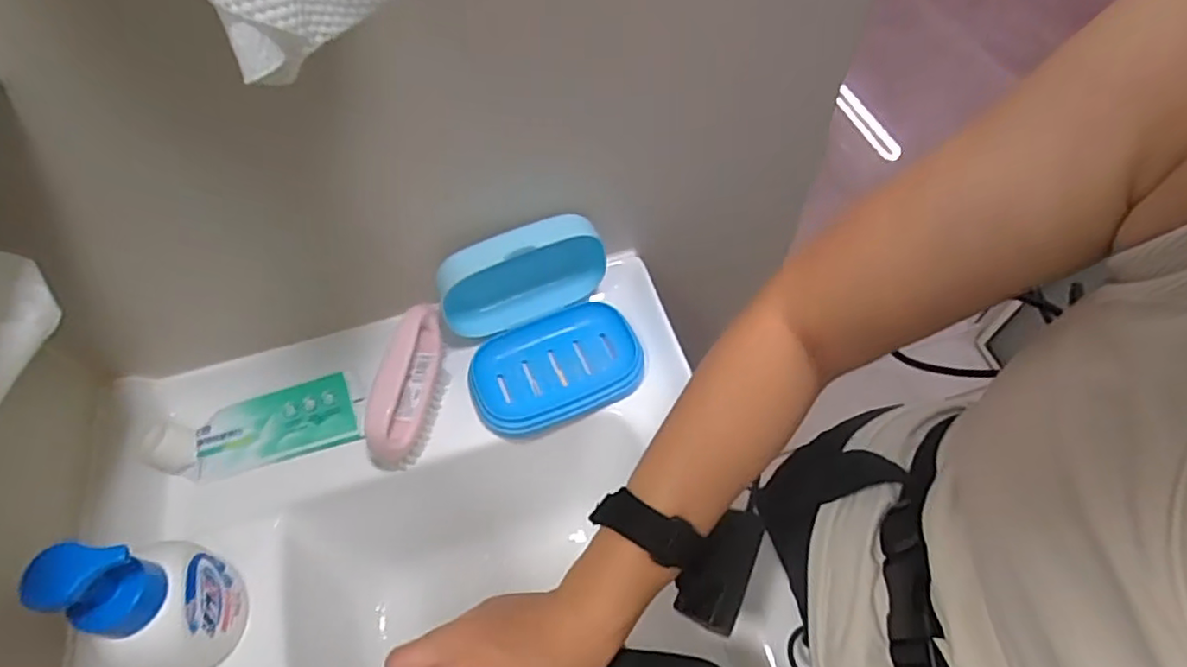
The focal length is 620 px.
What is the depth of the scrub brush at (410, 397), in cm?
52.3
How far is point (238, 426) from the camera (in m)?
0.509
